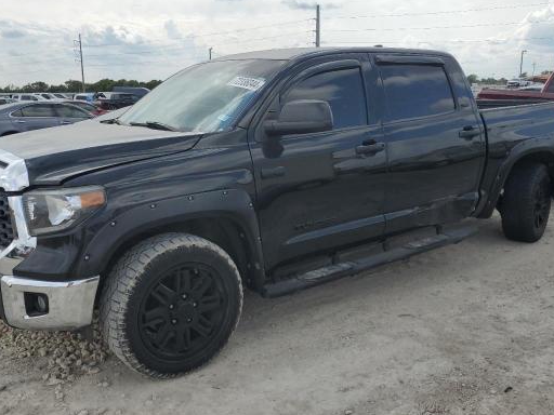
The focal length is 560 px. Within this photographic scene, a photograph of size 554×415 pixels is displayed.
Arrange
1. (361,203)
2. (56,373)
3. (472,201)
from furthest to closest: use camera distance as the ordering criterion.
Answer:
(472,201) > (361,203) > (56,373)

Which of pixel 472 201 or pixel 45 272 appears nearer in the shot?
pixel 45 272

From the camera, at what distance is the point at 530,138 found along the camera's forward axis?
17.2 ft

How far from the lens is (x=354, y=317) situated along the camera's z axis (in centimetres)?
403

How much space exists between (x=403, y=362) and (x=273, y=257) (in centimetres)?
102

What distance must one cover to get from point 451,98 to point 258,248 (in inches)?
92.3

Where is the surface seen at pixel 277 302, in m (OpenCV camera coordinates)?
(0.00, 0.74, 4.35)

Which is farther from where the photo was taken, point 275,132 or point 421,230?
point 421,230

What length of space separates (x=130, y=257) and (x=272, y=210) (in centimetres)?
94

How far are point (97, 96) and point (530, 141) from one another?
33548 mm

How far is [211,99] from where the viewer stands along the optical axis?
147 inches

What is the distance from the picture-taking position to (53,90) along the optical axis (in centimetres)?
7166

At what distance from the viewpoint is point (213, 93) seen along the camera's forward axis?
149 inches

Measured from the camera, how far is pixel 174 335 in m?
3.11

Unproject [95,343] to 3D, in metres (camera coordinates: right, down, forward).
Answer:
(-1.18, 0.88, 3.58)

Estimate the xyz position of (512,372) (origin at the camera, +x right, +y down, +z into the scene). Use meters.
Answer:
(1.38, 0.97, 3.26)

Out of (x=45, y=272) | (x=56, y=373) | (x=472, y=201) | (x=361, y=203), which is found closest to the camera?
(x=45, y=272)

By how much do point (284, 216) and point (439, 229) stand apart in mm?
1769

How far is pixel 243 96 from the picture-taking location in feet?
11.6

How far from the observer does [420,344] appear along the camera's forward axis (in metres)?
3.62

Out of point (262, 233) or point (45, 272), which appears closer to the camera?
point (45, 272)

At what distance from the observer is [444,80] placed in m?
4.71

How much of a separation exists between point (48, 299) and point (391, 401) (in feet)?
6.13
